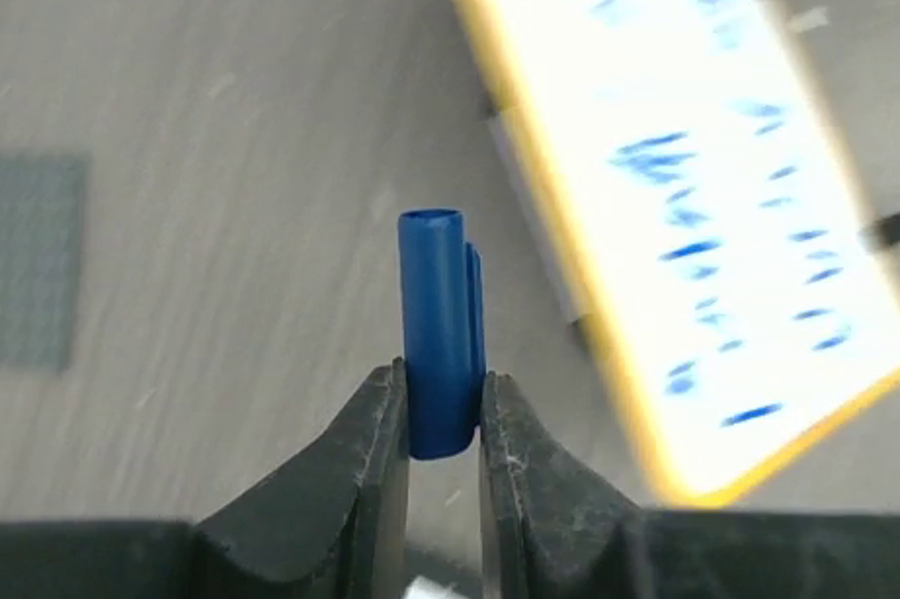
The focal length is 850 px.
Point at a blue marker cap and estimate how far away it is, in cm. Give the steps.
Location: (444, 352)
Endpoints: (437, 209), (447, 455)
Apparent size = √((447 - 437)² + (455 - 209)²) = 246 px
Physical size ≈ 4.2 cm
Depth = focal length × physical size / apparent size = 850 × 4.2 / 246 = 14.5 cm
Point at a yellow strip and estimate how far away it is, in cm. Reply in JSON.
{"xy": [502, 63], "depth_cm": 27.1}
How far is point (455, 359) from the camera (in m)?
0.141
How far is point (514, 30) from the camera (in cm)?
27.1
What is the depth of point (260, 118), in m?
0.486
